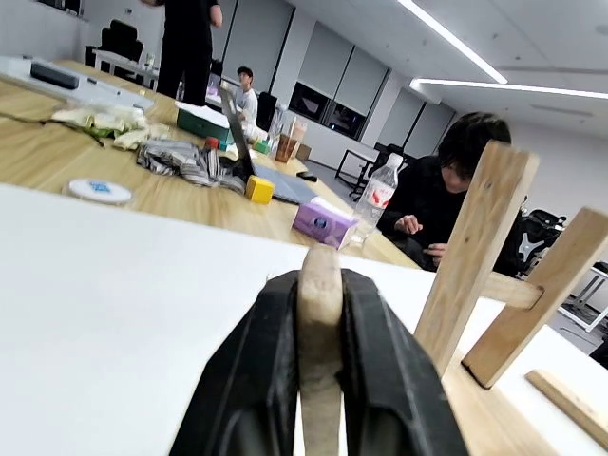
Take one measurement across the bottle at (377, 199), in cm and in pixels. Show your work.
True size ≈ 6.3 cm
Edge pixels: (363, 192), (387, 204)
Size in pixels = √((387 − 363)² + (204 − 192)²) = 27 px
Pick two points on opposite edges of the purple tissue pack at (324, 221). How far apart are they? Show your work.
True size ≈ 7.4 cm
Edge pixels: (316, 239), (332, 208)
Size in pixels = √((332 − 316)² + (239 − 208)²) = 35 px
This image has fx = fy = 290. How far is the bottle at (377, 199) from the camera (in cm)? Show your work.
Depth = focal length × true size ÷ size in pixels = 290 × 6.3 ÷ 27 = 67.7 cm
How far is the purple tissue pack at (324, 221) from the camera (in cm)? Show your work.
Depth = focal length × true size ÷ size in pixels = 290 × 7.4 ÷ 35 = 61.3 cm
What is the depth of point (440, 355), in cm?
24.7
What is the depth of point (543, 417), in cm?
35.1
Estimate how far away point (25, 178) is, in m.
0.395
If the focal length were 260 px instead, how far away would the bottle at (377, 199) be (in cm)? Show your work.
Depth = focal length × true size ÷ size in pixels = 260 × 6.3 ÷ 27 = 60.7 cm
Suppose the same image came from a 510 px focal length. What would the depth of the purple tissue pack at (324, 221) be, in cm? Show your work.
Depth = focal length × true size ÷ size in pixels = 510 × 7.4 ÷ 35 = 107.8 cm
